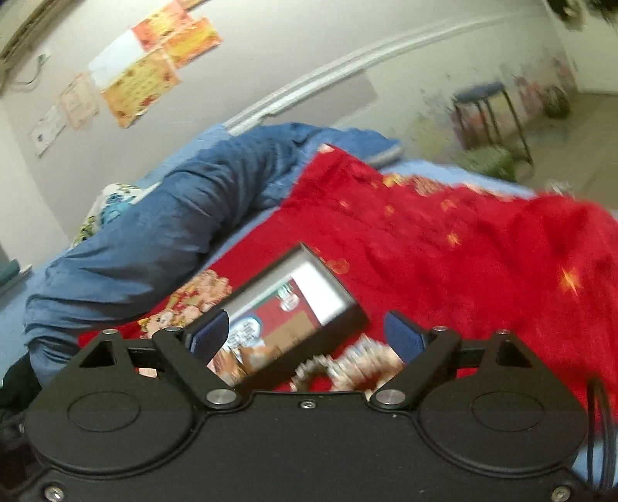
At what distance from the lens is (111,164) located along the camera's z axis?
1.18m

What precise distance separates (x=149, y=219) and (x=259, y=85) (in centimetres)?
84.6

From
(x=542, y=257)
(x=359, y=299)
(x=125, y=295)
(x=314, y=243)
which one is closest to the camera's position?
(x=542, y=257)

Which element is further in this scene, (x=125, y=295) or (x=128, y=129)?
(x=128, y=129)

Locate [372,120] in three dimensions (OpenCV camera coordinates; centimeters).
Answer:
(32.7, -61.4, 133.1)

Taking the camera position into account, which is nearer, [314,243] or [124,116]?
[314,243]

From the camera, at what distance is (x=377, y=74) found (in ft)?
4.11

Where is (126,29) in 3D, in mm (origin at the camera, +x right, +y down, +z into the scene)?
(-927, -1094, 942)

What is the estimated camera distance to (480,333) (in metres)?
0.20

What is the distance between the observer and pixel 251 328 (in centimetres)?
43.4

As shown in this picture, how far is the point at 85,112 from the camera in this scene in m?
1.05

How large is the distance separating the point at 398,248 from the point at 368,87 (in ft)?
3.89

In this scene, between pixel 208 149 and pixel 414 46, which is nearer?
pixel 208 149

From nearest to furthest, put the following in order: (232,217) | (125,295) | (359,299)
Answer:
(359,299) < (125,295) < (232,217)

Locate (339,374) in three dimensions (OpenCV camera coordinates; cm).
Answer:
(2.8, 11.4, 23.1)

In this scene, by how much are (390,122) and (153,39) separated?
51.18 inches

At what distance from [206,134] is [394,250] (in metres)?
1.14

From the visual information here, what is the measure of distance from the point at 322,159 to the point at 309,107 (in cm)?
62.2

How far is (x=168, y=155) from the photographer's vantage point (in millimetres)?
1237

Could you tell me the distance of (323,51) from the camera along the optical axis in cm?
118.1

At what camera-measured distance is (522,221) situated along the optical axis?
0.896 ft

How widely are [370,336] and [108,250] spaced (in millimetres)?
774

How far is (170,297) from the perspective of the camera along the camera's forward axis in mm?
740
